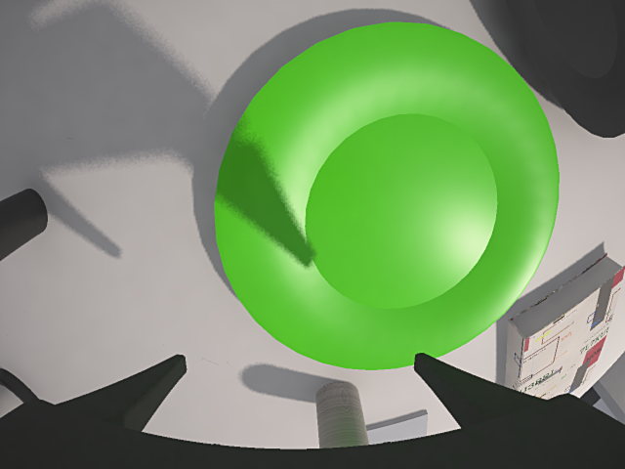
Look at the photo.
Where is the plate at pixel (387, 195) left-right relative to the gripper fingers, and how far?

Right 4.4 centimeters

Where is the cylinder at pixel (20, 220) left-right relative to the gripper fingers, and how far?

Left 16.7 centimeters

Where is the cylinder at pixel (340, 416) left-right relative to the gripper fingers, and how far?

Right 2.6 centimeters

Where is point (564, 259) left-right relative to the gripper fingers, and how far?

Right 20.8 centimeters

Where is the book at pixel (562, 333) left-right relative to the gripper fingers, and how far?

Right 21.5 centimeters

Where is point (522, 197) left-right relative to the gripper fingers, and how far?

Right 12.9 centimeters

